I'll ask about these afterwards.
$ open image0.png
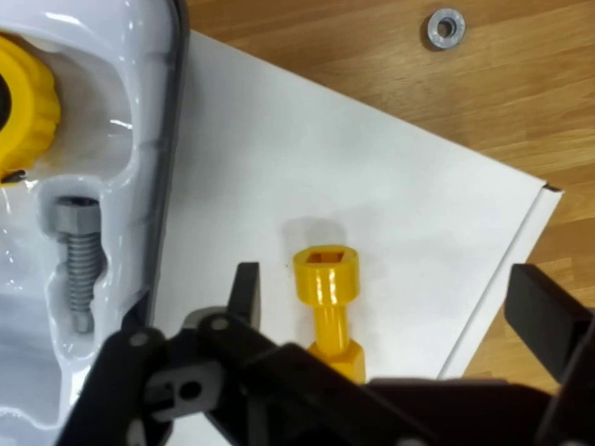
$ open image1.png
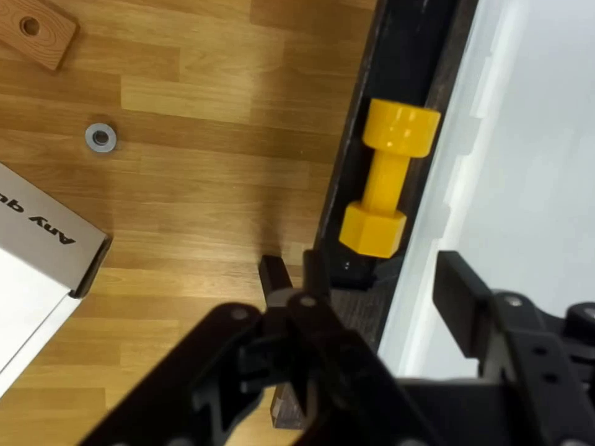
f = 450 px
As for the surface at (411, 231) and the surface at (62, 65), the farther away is the surface at (62, 65).
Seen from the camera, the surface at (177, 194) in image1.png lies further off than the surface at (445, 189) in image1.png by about 18.3 cm.
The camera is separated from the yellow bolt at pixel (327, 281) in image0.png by 19.8 cm.
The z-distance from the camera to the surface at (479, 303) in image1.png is 13.0 cm.
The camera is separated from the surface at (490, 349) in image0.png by 35.4 cm.
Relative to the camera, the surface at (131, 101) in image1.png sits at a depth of 37.3 cm.
